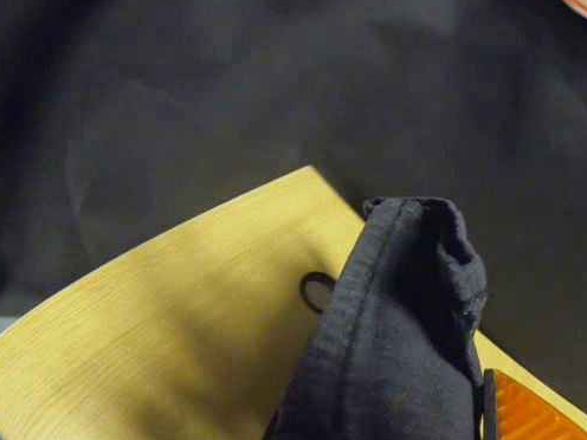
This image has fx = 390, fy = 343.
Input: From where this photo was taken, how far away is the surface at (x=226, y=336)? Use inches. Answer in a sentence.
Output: The z-distance from the camera to the surface at (x=226, y=336) is 13.1 inches.
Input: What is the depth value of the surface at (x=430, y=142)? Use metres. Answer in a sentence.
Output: Seen from the camera, the surface at (x=430, y=142) lies at a depth of 0.449 metres.
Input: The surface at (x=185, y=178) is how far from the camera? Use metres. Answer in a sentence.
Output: The surface at (x=185, y=178) has a depth from the camera of 0.678 metres.
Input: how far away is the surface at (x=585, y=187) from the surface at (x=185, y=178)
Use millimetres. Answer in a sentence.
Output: The vector from the surface at (x=185, y=178) to the surface at (x=585, y=187) has a length of 628 millimetres.
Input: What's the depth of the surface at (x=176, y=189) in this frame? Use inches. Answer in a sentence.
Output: Measured from the camera, the surface at (x=176, y=189) is 27.1 inches away.
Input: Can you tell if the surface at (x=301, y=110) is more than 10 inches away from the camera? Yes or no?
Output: Yes.
